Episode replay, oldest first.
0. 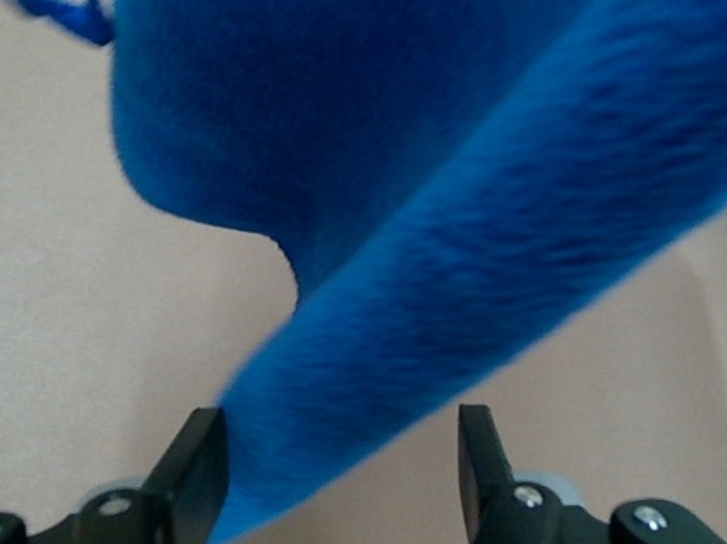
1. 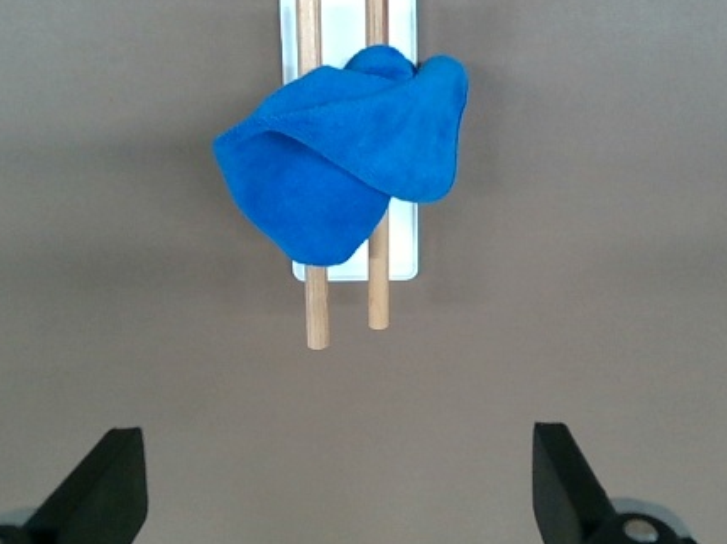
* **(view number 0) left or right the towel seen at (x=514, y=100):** right
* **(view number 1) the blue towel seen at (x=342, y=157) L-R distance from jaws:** 1.3 centimeters to the left
